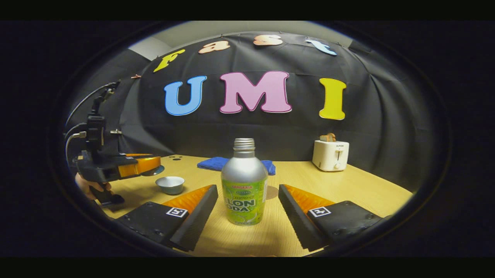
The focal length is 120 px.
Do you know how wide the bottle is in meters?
From the image, the width of the bottle is estimated at 0.060 m.
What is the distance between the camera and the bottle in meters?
The z-distance from the camera to the bottle is 0.143 m.
